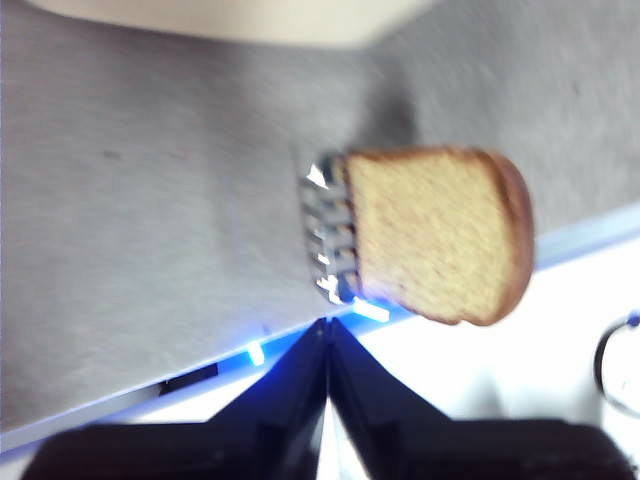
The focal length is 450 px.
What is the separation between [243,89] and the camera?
12.19 inches

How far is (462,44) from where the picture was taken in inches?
14.38

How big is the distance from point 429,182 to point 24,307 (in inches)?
10.02

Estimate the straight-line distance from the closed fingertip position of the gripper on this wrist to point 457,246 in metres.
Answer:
0.148

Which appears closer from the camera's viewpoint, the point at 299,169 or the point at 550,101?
the point at 299,169

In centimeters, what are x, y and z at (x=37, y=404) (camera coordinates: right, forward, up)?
(-18.0, 28.2, -10.2)

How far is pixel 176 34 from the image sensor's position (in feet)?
0.965

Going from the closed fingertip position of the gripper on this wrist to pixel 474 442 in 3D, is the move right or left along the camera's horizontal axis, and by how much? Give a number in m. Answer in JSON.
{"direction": "right", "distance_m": 0.017}

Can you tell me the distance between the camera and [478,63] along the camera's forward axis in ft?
1.220

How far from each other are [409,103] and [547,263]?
0.654 ft

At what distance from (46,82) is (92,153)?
1.86 inches

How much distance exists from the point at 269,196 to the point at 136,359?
0.460 ft

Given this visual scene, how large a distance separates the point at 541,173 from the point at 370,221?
182 mm

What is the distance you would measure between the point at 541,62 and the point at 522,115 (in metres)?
0.049

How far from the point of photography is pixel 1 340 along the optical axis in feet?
0.895

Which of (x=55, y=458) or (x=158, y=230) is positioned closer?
(x=55, y=458)

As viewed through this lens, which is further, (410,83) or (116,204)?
(410,83)

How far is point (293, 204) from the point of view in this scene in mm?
329

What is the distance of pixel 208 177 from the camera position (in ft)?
1.005

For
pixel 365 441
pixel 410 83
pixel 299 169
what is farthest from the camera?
pixel 410 83

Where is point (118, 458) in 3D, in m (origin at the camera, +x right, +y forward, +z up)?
(-0.024, 0.053, -0.025)

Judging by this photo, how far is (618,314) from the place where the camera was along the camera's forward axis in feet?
1.492

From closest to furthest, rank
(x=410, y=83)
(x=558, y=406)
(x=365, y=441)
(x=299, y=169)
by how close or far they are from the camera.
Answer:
(x=365, y=441) → (x=299, y=169) → (x=410, y=83) → (x=558, y=406)

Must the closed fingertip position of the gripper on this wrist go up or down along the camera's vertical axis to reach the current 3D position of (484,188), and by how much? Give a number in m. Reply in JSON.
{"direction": "up", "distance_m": 0.054}

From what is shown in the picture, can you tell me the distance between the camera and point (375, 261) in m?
0.330

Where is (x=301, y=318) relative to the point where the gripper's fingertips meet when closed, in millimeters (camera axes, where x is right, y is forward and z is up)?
(-19, 206, -31)

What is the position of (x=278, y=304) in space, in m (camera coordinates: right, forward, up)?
(-0.036, 0.331, -0.047)
